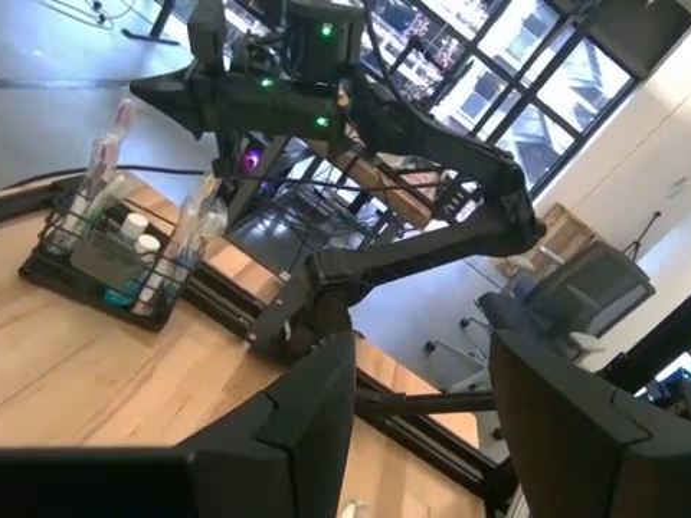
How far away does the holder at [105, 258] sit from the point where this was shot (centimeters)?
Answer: 49.8 cm
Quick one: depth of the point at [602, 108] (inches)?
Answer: 155.6 in
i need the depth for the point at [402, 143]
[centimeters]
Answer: 50.5 cm
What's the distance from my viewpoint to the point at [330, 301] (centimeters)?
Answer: 59.9 cm
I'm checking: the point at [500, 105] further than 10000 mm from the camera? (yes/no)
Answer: no
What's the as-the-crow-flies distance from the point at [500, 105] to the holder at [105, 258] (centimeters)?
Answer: 408.2 cm
